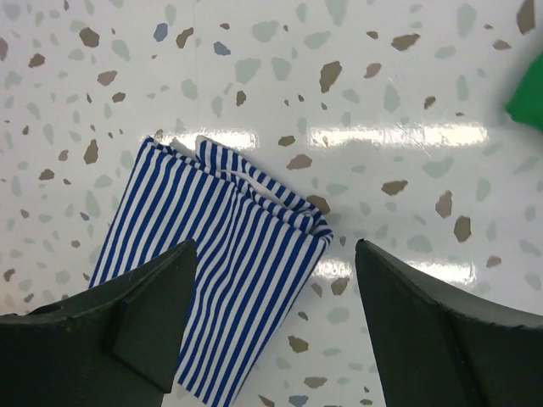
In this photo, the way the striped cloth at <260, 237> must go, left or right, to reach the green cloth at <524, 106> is right.
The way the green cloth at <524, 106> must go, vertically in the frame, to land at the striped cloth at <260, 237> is down.
